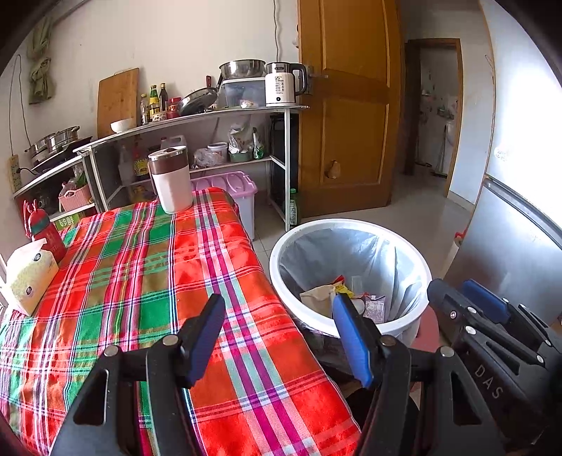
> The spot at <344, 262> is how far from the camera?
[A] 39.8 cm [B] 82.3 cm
A
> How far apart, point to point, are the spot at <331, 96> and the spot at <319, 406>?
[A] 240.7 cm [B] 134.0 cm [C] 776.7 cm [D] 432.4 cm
B
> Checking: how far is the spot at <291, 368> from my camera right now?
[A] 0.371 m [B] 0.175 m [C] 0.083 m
B
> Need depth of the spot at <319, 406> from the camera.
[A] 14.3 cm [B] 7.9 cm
A
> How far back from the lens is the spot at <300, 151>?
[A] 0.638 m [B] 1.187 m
B
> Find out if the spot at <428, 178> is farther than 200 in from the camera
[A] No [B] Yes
A
